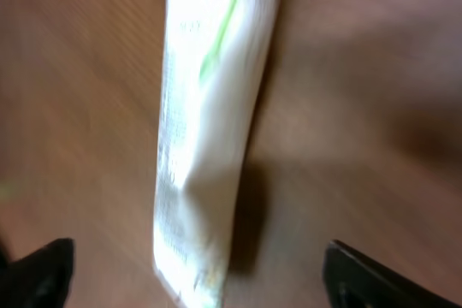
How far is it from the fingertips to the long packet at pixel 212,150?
That's about 6.6 centimetres.

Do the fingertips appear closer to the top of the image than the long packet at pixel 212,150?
No.

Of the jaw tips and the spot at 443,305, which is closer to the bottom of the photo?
The spot at 443,305 is nearer the bottom of the photo than the jaw tips.

